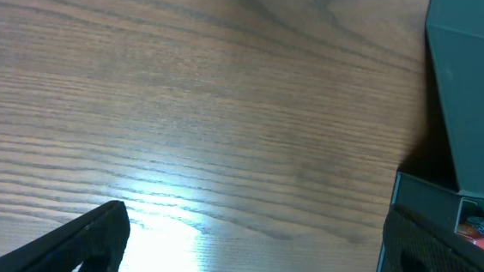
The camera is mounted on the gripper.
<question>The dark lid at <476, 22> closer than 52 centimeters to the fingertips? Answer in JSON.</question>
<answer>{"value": true}</answer>
